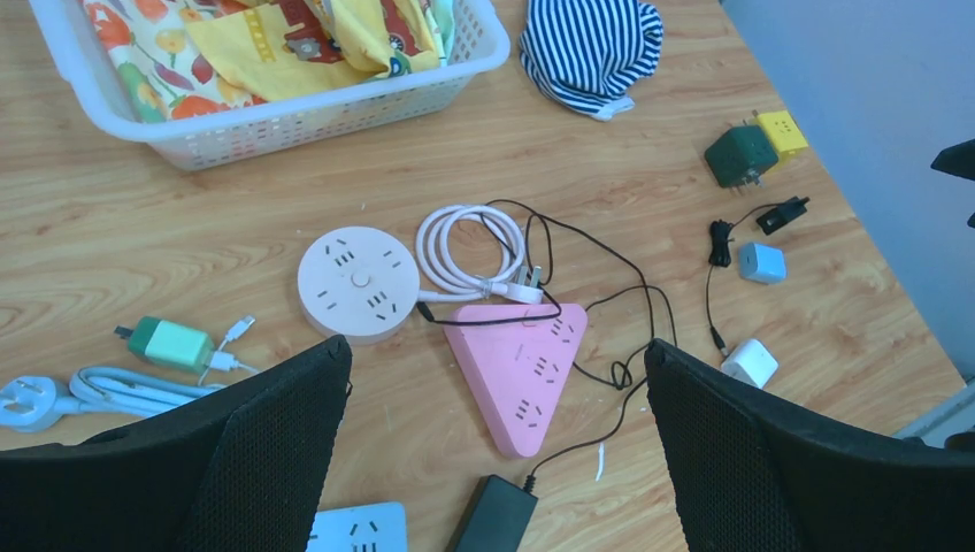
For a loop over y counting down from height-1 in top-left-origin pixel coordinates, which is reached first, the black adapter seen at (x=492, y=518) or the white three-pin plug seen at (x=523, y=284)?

The black adapter.

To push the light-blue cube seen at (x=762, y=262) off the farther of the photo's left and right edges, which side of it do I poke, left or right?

Right.

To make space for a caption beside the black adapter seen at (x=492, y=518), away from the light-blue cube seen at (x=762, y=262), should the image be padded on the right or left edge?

Left.

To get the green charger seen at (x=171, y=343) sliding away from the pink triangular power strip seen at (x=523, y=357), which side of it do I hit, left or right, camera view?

Right.

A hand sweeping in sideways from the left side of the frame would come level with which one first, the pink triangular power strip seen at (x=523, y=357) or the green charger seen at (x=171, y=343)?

The green charger.

